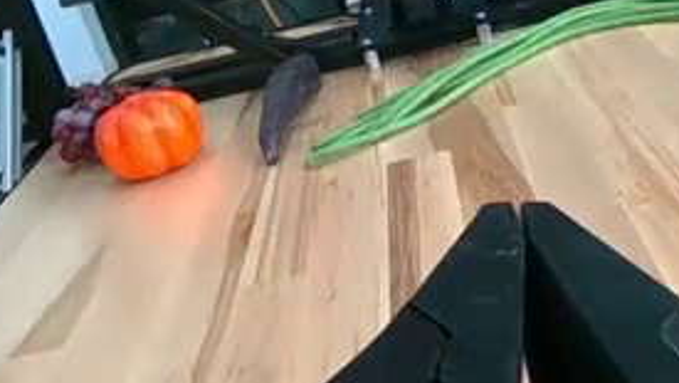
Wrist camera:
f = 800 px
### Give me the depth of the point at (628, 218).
419 millimeters.

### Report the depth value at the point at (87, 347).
466 millimeters.

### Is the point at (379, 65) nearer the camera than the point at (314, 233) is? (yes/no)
No.

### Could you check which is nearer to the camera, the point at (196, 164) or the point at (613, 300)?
The point at (613, 300).

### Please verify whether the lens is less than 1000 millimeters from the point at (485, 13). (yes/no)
Yes.

